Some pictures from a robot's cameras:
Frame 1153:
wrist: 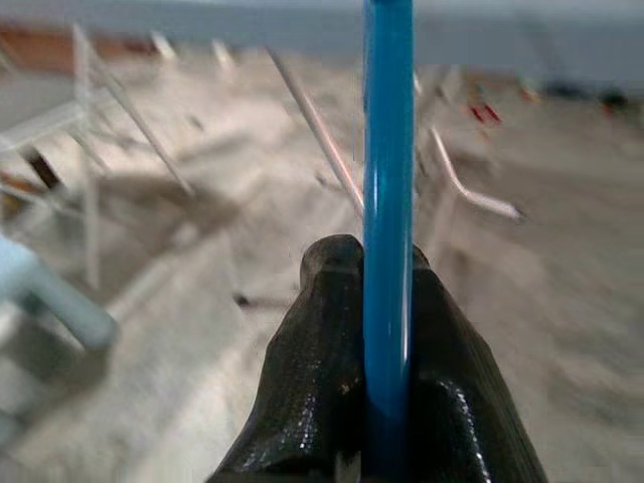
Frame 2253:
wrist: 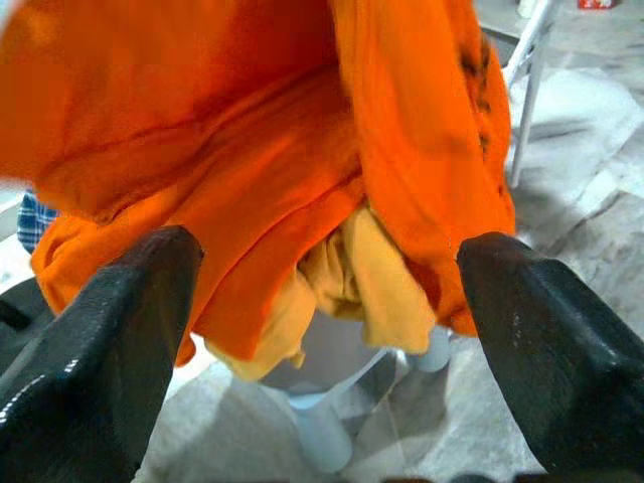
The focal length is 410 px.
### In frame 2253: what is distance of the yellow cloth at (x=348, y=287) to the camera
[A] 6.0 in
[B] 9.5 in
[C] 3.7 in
B

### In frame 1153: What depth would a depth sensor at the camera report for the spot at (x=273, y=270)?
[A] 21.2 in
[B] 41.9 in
B

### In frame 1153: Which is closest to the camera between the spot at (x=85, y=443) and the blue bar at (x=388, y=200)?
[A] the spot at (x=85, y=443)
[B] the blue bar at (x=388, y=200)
B

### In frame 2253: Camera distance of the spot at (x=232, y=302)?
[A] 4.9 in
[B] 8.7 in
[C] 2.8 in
B

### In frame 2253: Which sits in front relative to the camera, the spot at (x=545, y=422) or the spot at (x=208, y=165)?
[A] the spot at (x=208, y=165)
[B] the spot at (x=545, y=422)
B

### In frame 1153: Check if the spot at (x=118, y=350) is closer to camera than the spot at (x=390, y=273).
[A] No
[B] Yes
A

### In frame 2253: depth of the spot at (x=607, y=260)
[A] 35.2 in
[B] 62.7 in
A

